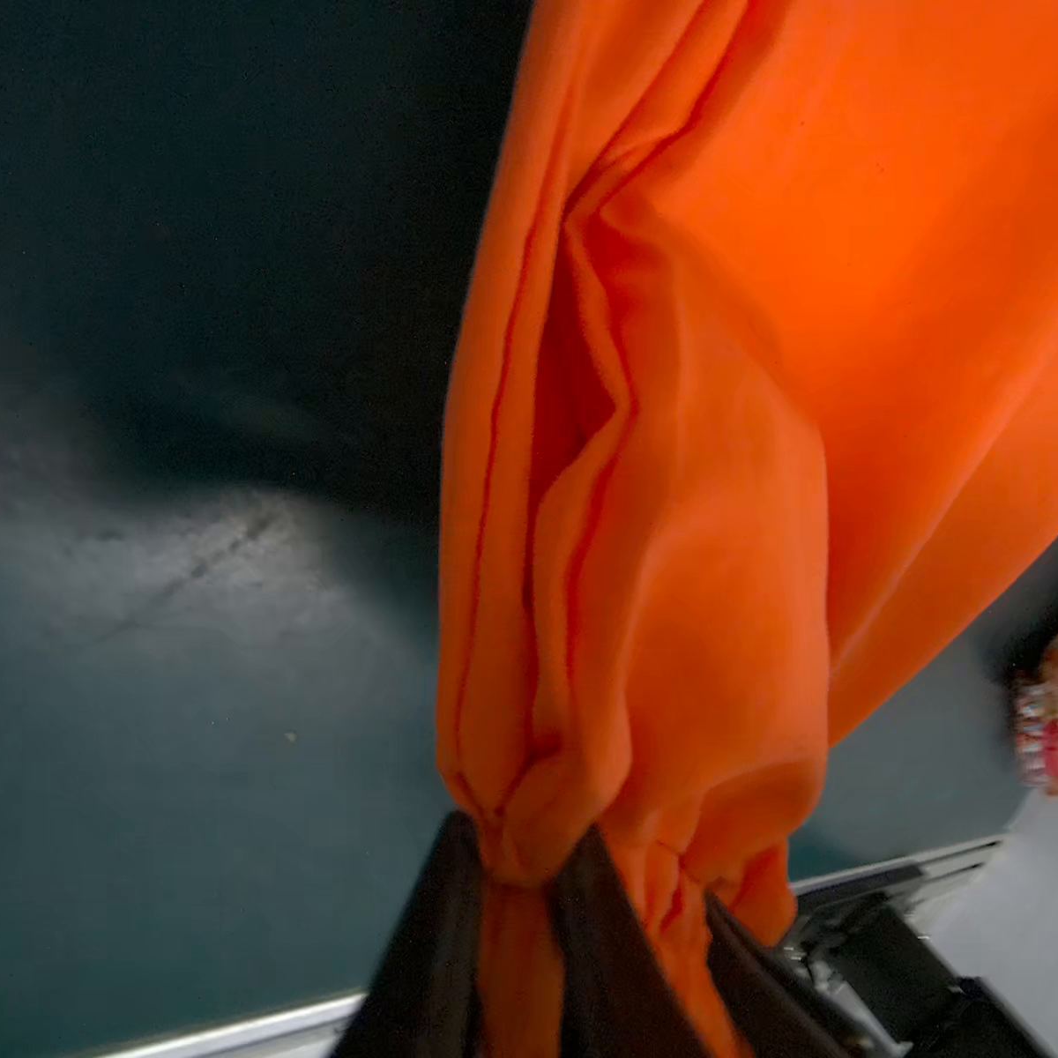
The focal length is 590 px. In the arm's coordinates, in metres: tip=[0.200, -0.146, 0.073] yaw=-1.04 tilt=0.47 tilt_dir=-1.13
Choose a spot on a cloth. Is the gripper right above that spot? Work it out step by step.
Cloth: at (874, 251)
Where the gripper would land: (403, 613)
Offset right in the image: about 0.130 m
Offset up in the image: about 0.072 m
Image right, in the arm's axes = (cos(yaw), sin(yaw)) = (cos(-1.04), sin(-1.04)) = (0.506, -0.862)
Image up, in the arm's axes = (-sin(yaw), cos(yaw)) = (0.862, 0.506)
Move = offset right * image right + offset up * image up = 0.130 * (0.506, -0.862) + 0.072 * (0.862, 0.506) = (0.128, -0.076) m
Target = tip + move = (0.200, -0.146) + (0.128, -0.076) = (0.328, -0.222) m
Distance to move = sqrt(0.128^2 + (-0.076)^2) = 0.149 m
Lined up (within 0.02 m)? 0.149 >= 0.02, so no
